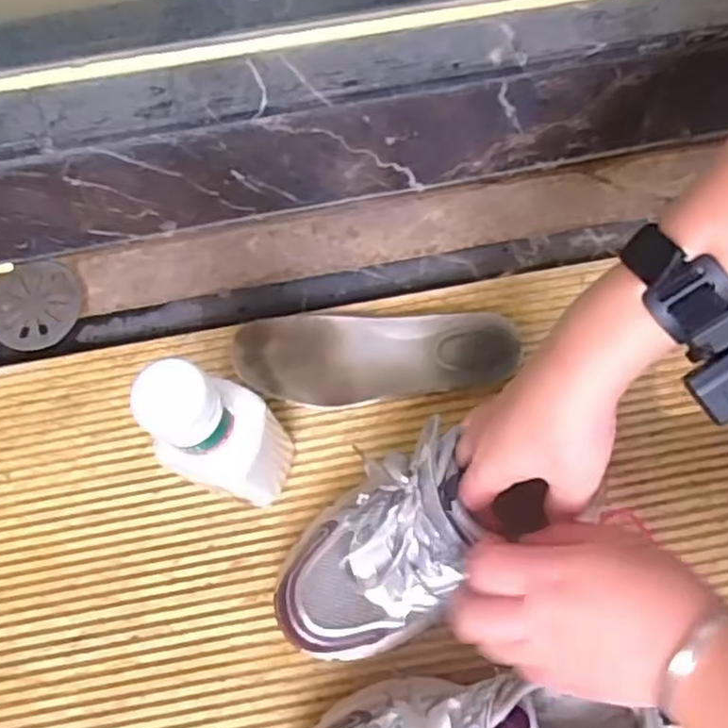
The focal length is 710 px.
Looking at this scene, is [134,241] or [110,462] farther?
[134,241]

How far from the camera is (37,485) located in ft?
1.786

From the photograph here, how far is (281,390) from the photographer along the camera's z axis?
0.542 m

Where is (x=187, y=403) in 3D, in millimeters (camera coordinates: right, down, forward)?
(-88, 20, 359)

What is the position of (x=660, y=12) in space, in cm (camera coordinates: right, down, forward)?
(20.3, -24.1, 48.2)

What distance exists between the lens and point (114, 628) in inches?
20.21

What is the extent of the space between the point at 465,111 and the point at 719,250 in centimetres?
25.9

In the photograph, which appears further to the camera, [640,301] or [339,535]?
[339,535]

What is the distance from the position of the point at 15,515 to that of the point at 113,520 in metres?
0.074

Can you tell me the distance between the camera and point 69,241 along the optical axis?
0.588m

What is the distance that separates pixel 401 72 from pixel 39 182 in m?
0.266

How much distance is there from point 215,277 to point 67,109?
0.577ft

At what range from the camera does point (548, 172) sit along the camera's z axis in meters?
0.619

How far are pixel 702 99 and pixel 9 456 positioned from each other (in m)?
0.607

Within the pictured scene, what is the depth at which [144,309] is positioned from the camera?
1.960 feet

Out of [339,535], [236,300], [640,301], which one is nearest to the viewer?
[640,301]

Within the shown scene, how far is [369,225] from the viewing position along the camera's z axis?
610 millimetres

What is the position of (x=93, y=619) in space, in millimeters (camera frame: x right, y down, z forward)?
(-193, 182, 515)

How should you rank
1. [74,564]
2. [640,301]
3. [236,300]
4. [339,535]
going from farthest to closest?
[236,300] > [74,564] > [339,535] > [640,301]

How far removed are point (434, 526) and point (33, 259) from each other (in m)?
0.406

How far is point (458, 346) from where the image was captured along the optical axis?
55.3 cm

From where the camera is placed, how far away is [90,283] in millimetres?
605

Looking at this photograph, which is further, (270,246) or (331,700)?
(270,246)
